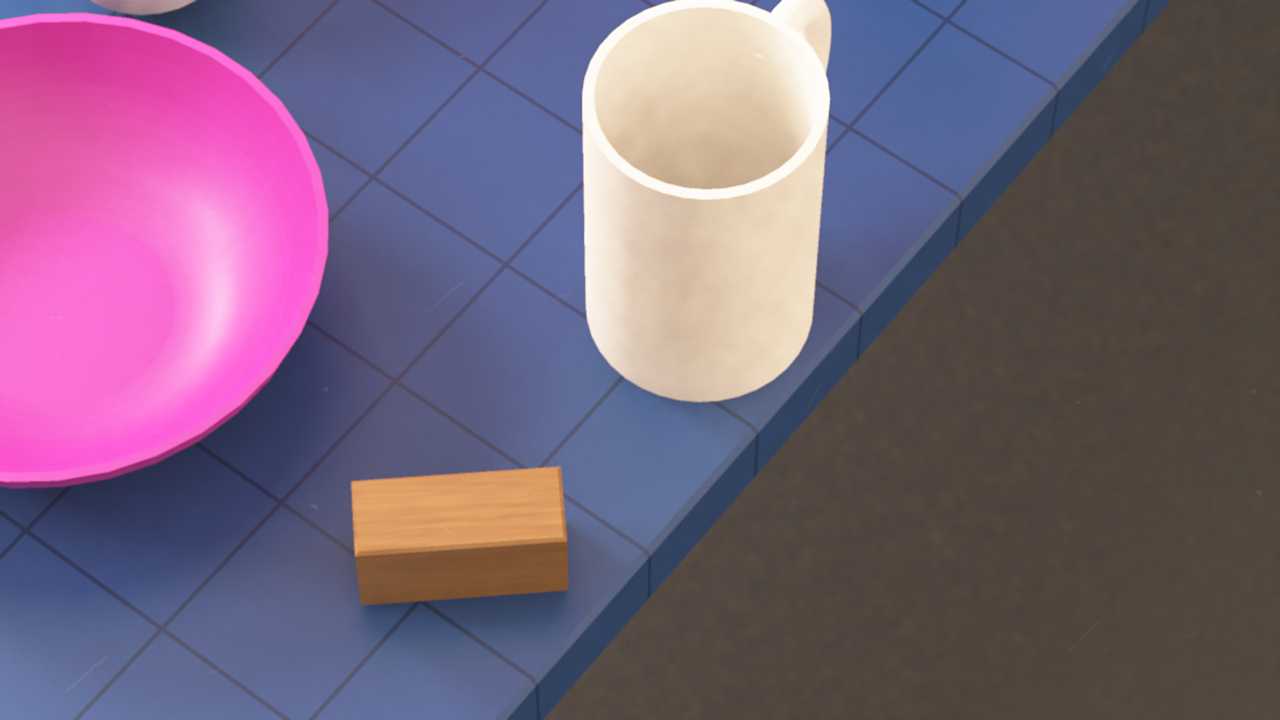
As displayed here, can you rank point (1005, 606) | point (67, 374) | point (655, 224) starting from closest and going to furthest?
point (655, 224) < point (67, 374) < point (1005, 606)

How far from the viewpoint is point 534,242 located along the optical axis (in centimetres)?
117.8

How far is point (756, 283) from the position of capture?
109.9 cm

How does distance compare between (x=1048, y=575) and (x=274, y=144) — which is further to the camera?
(x=1048, y=575)

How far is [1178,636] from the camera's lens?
1.803m

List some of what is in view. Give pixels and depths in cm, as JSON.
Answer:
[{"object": "block", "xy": [460, 535], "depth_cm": 108.7}]

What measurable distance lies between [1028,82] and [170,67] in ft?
0.891

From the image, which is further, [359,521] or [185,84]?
[185,84]

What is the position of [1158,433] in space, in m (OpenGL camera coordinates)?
(0.254, -0.036, -1.862)

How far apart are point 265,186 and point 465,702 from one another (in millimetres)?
177

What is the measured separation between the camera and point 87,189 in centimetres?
118.2

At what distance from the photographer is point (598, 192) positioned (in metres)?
1.084

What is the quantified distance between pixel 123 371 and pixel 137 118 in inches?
3.33

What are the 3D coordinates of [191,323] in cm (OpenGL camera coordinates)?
(-13.7, 1.1, -115.7)

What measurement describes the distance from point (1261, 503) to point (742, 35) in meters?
0.808

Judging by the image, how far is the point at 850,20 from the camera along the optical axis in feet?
4.014

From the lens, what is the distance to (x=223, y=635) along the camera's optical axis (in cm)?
110.6

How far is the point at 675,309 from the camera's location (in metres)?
1.106
